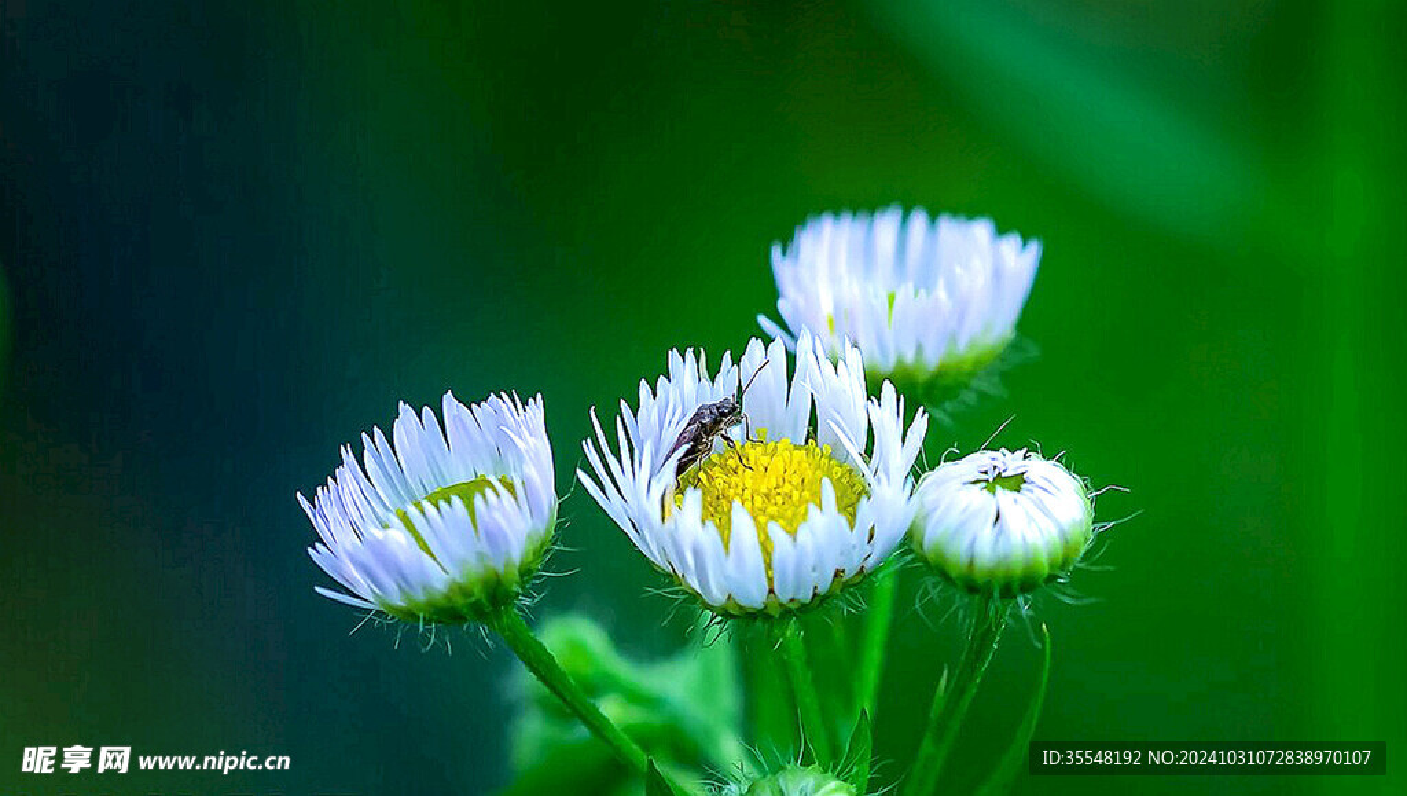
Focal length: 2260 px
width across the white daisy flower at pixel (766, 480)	0.6in
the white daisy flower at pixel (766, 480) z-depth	4.1in
